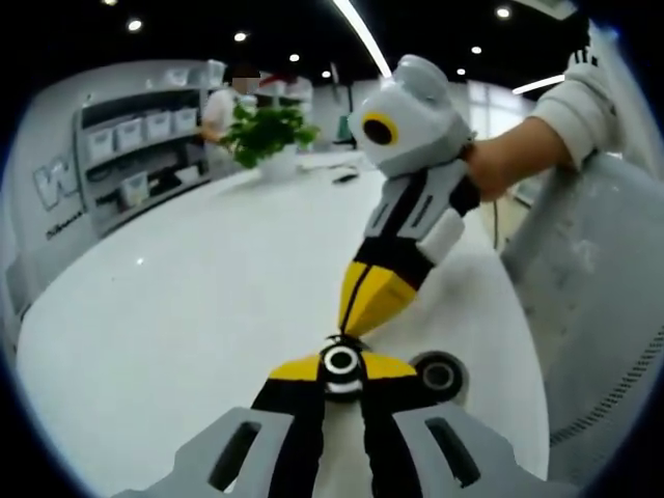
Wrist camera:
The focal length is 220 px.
Input: Work out whether the wheel at x=341, y=361 or the surface at x=309, y=341 is the more distant one.
Output: the surface at x=309, y=341
Input: how far apart the wheel at x=341, y=361 and the surface at x=309, y=341
Output: about 1.7 in
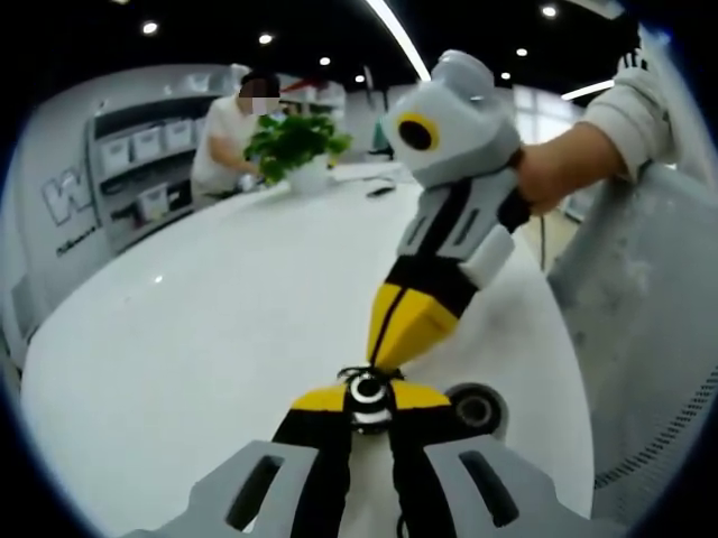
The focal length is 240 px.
Input: Work out whether the surface at x=381, y=331 or the surface at x=340, y=241 is the more distant one.
Output: the surface at x=340, y=241
Input: how far apart the surface at x=205, y=451 and the surface at x=555, y=193
Output: about 11.9 in
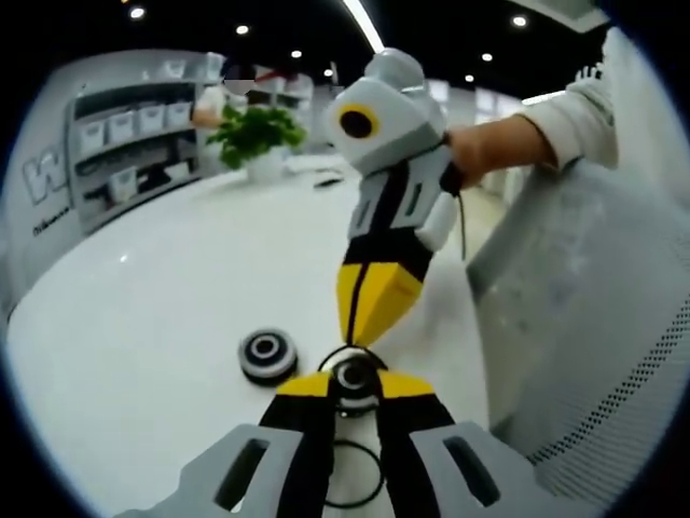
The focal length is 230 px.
Input: Work out whether the small silver metal wheel at x=355, y=375 or the surface at x=493, y=195 is the more distant one.
Output: the surface at x=493, y=195
Input: how far apart the small silver metal wheel at x=355, y=375 and the surface at x=231, y=368
Output: about 3.8 in
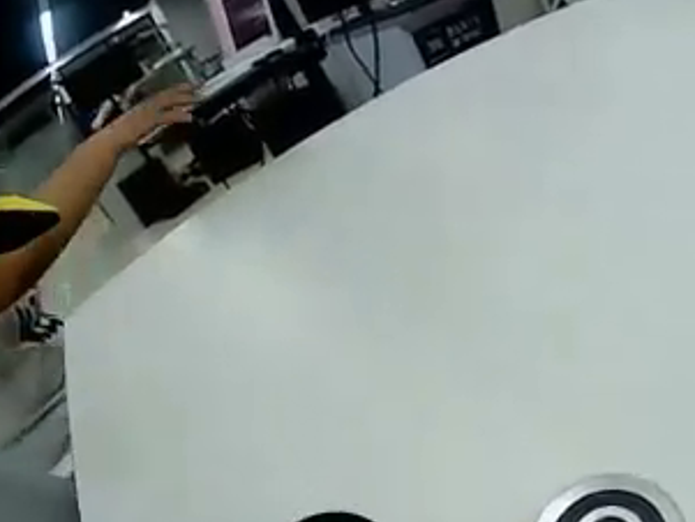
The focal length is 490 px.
Input: Work out whether the surface at x=165, y=324 or the surface at x=645, y=354 is the more distant one.
Output: the surface at x=165, y=324
Input: how far apart the surface at x=88, y=391 and the surface at x=285, y=440
Output: about 7.9 in
